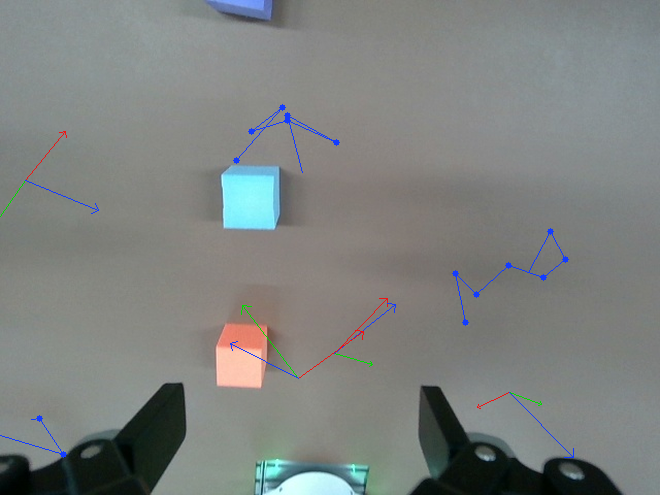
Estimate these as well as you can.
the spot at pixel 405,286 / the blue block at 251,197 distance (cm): 25.1
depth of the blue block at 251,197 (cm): 44.7
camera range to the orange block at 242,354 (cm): 52.4
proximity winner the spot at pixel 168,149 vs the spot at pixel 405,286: spot at pixel 168,149
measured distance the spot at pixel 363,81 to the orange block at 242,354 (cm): 37.1
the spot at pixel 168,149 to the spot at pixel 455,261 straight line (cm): 40.0
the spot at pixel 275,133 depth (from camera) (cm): 48.2
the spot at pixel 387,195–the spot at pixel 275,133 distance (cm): 15.9
